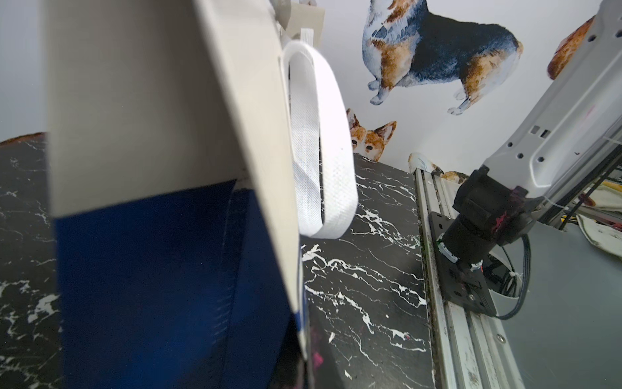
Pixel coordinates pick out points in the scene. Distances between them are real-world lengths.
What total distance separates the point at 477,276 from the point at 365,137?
1.400 ft

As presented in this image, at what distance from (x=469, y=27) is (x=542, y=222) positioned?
0.485 metres

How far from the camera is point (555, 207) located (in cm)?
55.5

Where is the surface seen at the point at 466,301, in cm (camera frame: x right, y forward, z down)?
(22.3, 32.6, 14.3)

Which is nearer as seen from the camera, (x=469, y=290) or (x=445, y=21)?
(x=469, y=290)

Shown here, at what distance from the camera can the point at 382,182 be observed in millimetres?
553

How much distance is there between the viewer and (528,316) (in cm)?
34.6

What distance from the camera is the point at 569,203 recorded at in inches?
21.46

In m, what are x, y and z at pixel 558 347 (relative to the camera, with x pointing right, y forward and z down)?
(0.340, 0.317, 0.197)

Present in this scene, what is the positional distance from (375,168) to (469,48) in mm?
317

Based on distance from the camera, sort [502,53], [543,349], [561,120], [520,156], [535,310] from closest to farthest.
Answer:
[561,120] < [520,156] < [543,349] < [535,310] < [502,53]

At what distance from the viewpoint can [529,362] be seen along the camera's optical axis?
291mm

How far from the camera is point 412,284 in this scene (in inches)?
13.38

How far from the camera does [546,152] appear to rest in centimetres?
26.0

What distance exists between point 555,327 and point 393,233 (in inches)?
9.95

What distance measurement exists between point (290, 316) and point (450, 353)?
0.300 metres

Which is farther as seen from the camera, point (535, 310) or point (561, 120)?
point (535, 310)

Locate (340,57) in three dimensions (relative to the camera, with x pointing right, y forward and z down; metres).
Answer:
(0.076, 0.591, -0.342)

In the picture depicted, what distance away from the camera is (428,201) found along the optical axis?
0.534m

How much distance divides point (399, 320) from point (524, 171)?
231 mm

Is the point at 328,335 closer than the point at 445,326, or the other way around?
the point at 328,335

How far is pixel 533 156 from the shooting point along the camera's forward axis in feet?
0.880

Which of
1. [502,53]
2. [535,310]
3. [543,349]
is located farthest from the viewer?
[502,53]
